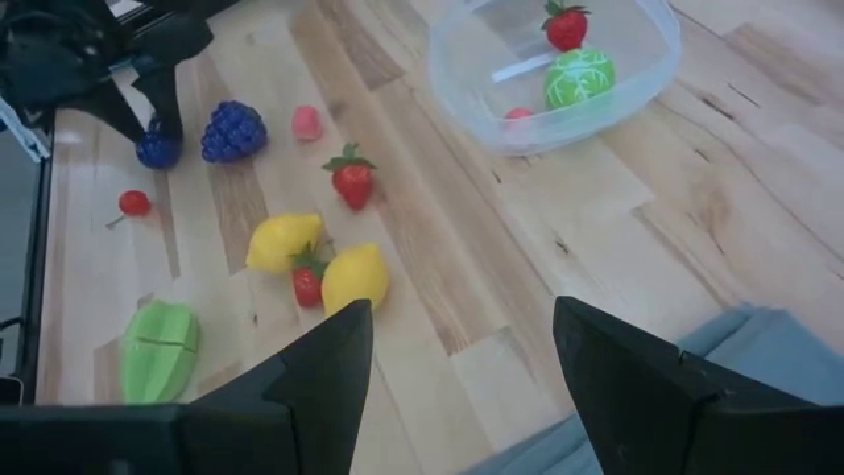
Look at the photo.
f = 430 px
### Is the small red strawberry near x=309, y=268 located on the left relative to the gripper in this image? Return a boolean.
true

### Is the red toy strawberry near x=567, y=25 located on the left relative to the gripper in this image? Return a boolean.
false

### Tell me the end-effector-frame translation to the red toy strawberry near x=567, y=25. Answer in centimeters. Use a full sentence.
The TCP reaches the red toy strawberry near x=567, y=25 after a tool-frame translation of 10.4 centimeters to the right, 9.7 centimeters up and 28.6 centimeters forward.

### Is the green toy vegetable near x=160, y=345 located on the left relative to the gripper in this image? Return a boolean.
true

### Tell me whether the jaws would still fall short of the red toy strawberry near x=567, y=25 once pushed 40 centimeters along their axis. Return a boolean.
false

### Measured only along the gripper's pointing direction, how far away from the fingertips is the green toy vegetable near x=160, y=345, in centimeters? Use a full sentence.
The approach-axis offset between the TCP and the green toy vegetable near x=160, y=345 is 15.9 centimeters.

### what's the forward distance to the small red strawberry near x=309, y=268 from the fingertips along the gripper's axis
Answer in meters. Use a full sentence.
In the gripper's forward direction, the gap from the tips to the small red strawberry near x=309, y=268 measures 0.180 meters.

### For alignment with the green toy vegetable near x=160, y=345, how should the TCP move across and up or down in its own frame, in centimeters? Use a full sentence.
The alignment correction needed for the green toy vegetable near x=160, y=345 in the end effector's frame is 19.6 centimeters to the left and 11.9 centimeters down.

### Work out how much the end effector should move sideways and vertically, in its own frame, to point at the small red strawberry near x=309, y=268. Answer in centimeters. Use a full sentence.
The alignment correction needed for the small red strawberry near x=309, y=268 in the gripper's frame is 9.1 centimeters to the left and 6.9 centimeters down.

